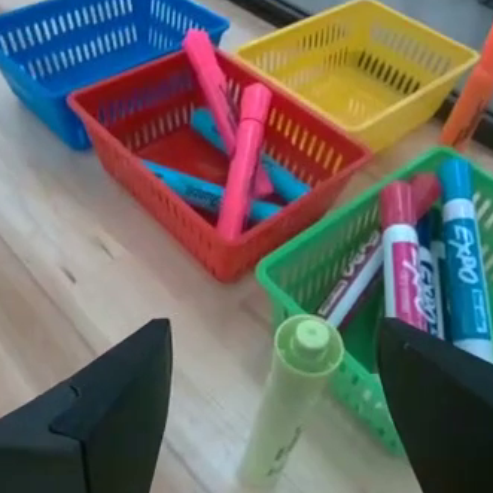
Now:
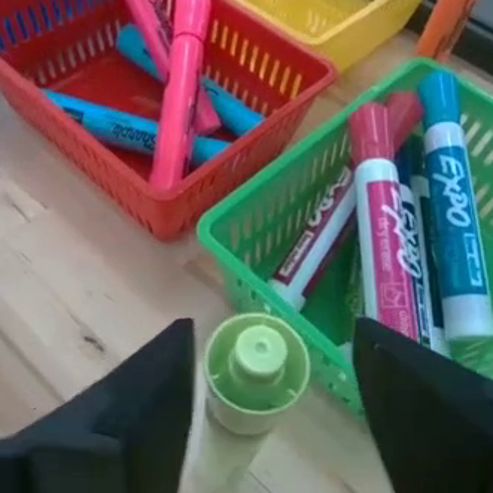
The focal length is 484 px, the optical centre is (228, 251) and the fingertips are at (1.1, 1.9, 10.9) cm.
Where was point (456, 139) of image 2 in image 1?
[468, 212]
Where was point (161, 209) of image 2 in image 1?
[226, 254]
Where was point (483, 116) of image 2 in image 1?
out of view
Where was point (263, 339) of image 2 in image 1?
[313, 327]
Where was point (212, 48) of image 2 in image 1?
[269, 130]
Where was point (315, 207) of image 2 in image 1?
[349, 261]
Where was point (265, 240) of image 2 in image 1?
[307, 286]
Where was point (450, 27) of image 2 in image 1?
[467, 122]
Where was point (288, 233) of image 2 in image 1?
[325, 281]
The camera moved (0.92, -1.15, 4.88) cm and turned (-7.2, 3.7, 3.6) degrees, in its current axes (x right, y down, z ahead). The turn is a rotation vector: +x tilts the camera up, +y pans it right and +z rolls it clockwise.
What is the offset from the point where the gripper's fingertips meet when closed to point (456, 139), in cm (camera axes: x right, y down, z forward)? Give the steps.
Same point in image 1: (468, 212)
Lens distortion: small
With the camera's turn undone = (468, 212) rotated by (7.2, -3.7, -3.6) degrees = (430, 138)
Shift in x = 430 - 456 = -26 px
Pixels from centre = 430 - 228 = 202 px
Depth = (focal length * move right - pixels from centre * move ahead) / shift = (484 * 0.92 - 202 * 4.88) / (-26) = (445.28 - 985.76) / (-26) = -540.48 / (-26) = 20.8 cm
Right of the camera = (x - centre x) * depth / focal length = (456 - 228) * 20.8 / 484 = 9.8 cm
Down from the camera = (y - centre y) * depth / focal length = (139 - 251) * 20.8 / 484 = -4.8 cm
From the fingertips = (right, down, depth) - fingertips = (9.8, -4.8, 20.8) - (1.1, 1.9, 10.9) = (8.7, -6.7, 9.9) cm
Is that point where the fingertips would close? no
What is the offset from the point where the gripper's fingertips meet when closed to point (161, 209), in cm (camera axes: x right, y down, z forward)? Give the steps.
Same point in image 1: (226, 254)
Lens distortion: small
With the camera's turn undone = (226, 254) rotated by (7.2, -3.7, -3.6) degrees = (193, 194)
Shift in x = 193 - 161 = 32 px
Pixels from centre = 193 - 228 = -35 px
Depth = (focal length * move right - pixels from centre * move ahead) / shift = (484 * 0.92 - (-35) * 4.88) / 32 = (445.28 - (-170.8)) / 32 = 616.08 / 32 = 19.3 cm
Right of the camera = (x - centre x) * depth / focal length = (161 - 228) * 19.3 / 484 = -2.7 cm
Down from the camera = (y - centre y) * depth / focal length = (209 - 251) * 19.3 / 484 = -1.7 cm
From the fingertips = (right, down, depth) - fingertips = (-2.7, -1.7, 19.3) - (1.1, 1.9, 10.9) = (-3.8, -3.6, 8.4) cm
Is that point where the fingertips would close? no
